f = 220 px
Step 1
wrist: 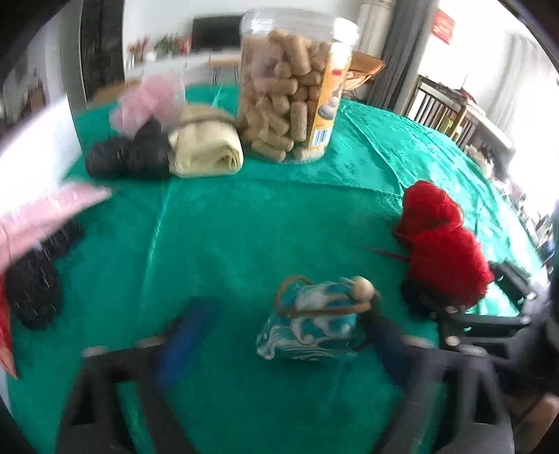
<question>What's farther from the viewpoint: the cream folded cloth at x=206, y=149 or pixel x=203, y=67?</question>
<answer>pixel x=203, y=67</answer>
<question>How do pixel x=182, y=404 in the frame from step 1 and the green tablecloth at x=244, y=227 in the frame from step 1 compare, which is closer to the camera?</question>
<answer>pixel x=182, y=404 in the frame from step 1</answer>
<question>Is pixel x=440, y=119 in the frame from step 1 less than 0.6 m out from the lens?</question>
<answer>no</answer>
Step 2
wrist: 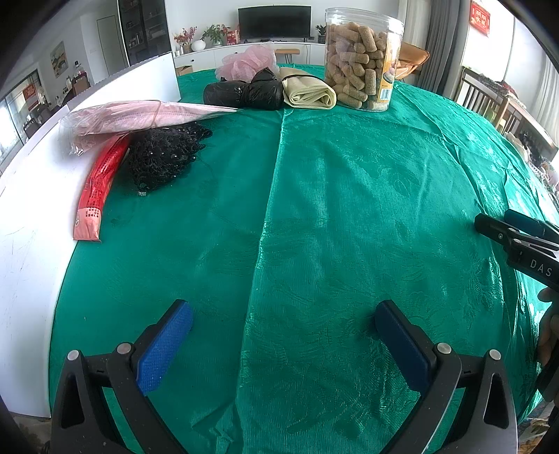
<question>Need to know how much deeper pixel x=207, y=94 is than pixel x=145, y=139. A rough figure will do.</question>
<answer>0.09 m</answer>
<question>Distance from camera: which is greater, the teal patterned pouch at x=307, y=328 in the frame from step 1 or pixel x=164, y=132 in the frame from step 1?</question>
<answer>pixel x=164, y=132 in the frame from step 1</answer>
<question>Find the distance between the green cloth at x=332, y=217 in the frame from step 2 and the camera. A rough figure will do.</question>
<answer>0.14 m</answer>
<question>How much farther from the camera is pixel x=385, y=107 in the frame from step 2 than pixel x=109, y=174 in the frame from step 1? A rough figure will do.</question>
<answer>0.09 m</answer>
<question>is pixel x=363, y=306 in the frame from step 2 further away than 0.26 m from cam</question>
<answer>no</answer>
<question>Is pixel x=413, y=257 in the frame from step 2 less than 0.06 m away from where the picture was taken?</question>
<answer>no</answer>
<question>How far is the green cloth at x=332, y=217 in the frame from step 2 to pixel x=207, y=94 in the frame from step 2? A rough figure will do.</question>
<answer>0.23 m</answer>
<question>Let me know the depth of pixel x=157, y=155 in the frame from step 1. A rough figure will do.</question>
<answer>0.15 m</answer>
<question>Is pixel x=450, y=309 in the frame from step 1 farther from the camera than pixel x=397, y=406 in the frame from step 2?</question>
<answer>yes</answer>
